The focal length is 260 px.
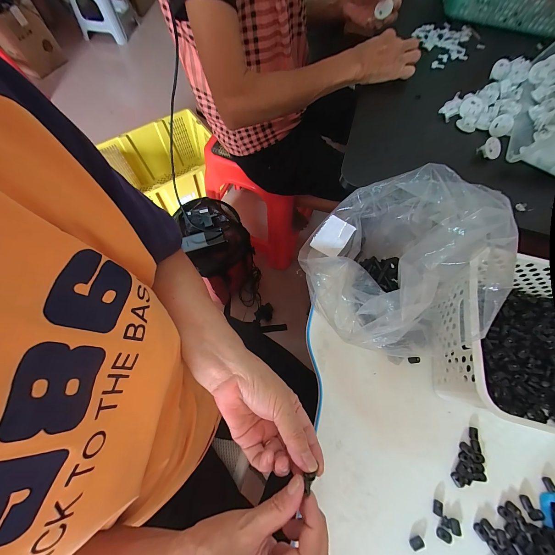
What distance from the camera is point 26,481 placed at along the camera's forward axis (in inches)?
6.10

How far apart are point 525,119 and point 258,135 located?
538mm

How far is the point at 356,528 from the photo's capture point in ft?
1.01

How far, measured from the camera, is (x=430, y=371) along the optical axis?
0.38 m

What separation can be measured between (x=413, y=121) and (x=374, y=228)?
0.28m

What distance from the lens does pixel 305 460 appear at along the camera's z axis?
221 millimetres

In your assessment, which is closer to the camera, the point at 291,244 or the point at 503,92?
the point at 503,92

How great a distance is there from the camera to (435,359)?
0.38m

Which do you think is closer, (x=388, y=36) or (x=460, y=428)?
(x=460, y=428)

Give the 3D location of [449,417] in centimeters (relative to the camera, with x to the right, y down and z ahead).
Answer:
(24.5, 19.9, 36.5)

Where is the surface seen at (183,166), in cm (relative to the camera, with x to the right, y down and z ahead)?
(-49.9, -58.6, 135.3)

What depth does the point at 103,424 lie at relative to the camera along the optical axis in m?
0.19

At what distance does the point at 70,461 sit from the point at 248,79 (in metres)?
0.49

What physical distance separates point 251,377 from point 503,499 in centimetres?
38.0

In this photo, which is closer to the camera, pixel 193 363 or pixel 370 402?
pixel 193 363

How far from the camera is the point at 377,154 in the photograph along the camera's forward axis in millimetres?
547

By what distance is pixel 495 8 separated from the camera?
2.088 feet

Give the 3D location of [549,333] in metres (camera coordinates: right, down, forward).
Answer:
(0.399, 0.082, 0.375)

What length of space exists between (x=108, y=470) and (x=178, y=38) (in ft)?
2.43

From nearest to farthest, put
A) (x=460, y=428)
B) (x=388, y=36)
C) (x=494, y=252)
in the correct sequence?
(x=494, y=252) < (x=460, y=428) < (x=388, y=36)

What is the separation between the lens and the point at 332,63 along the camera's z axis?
0.46 m

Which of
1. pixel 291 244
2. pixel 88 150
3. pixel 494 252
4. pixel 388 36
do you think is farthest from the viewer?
pixel 291 244

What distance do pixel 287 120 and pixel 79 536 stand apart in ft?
2.50
